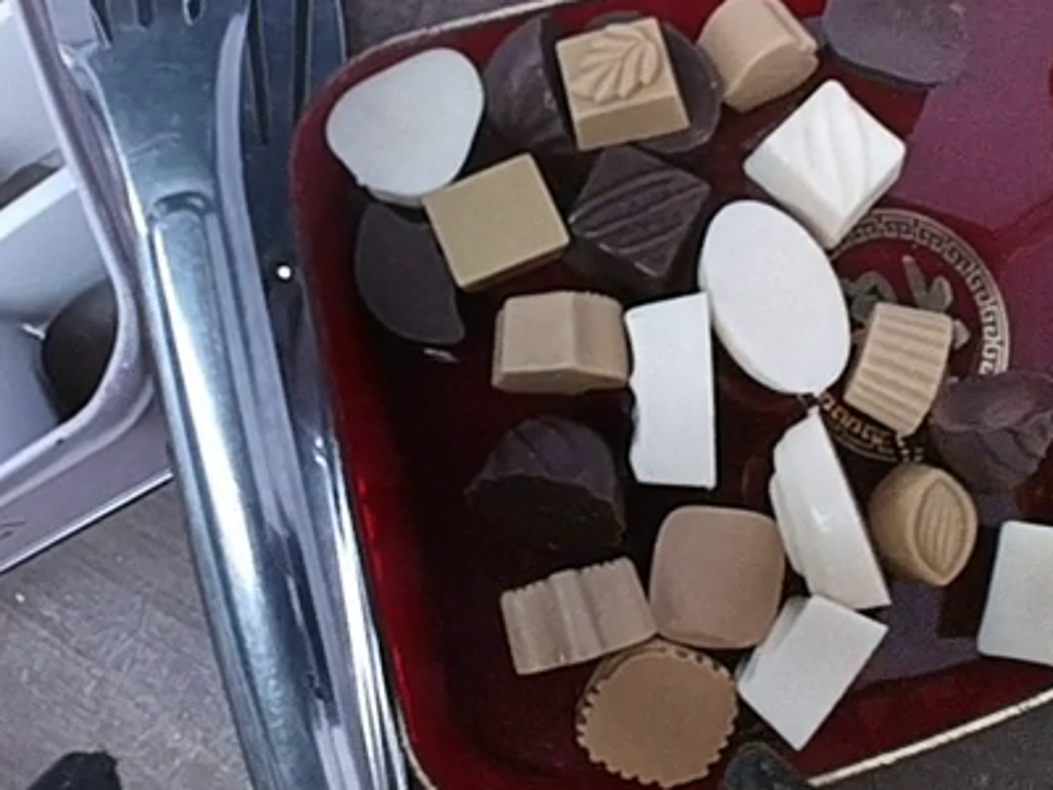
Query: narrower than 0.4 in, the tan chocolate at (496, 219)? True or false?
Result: false
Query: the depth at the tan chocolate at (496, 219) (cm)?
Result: Depth: 17.3 cm.
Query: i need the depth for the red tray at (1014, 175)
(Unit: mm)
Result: Looks like 172 mm.
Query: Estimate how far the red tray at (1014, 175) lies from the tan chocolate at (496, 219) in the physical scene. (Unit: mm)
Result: Best guess: 125 mm.
